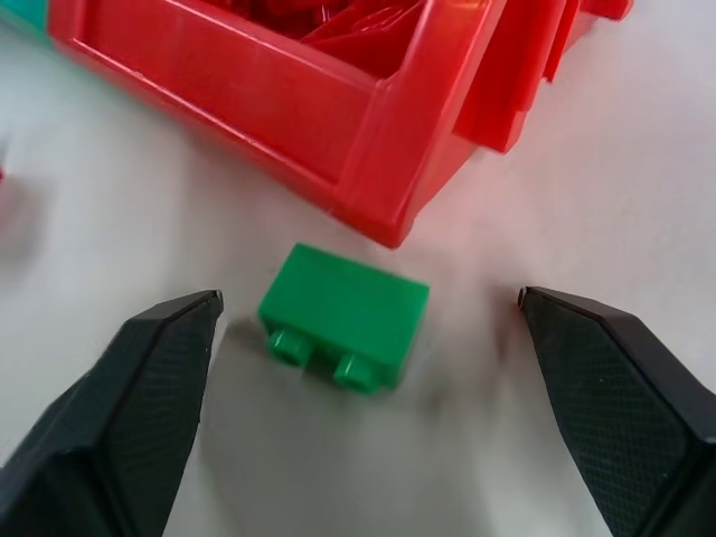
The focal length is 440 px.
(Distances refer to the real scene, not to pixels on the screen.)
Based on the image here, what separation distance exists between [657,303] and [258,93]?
9.9 cm

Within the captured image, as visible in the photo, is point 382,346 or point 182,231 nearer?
point 382,346

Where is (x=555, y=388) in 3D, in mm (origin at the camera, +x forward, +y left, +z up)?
(85, -39, -23)

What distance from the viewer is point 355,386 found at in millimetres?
89

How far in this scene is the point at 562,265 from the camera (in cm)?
10.9

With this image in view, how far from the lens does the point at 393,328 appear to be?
0.09 m

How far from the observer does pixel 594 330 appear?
0.07 metres

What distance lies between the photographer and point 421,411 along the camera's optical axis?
0.09 metres

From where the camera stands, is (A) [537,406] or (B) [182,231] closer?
(A) [537,406]

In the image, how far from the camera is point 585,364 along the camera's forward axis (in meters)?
0.08

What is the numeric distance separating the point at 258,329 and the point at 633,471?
0.245ft

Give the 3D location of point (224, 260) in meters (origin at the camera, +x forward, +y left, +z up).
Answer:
(0.112, 0.032, 0.002)

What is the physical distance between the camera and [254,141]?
8.7 centimetres

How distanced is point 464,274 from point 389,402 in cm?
3.6

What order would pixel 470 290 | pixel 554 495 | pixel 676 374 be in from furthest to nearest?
pixel 470 290, pixel 554 495, pixel 676 374

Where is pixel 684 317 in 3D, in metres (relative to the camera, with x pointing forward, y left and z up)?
(0.100, -0.076, -0.011)

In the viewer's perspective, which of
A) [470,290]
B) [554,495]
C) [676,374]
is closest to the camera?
[676,374]

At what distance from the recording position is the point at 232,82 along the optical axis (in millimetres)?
86

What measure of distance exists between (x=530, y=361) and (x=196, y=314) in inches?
2.81

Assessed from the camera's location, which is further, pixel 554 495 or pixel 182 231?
pixel 182 231

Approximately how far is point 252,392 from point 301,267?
0.094ft

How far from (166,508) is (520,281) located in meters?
0.09

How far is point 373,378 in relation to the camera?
89mm
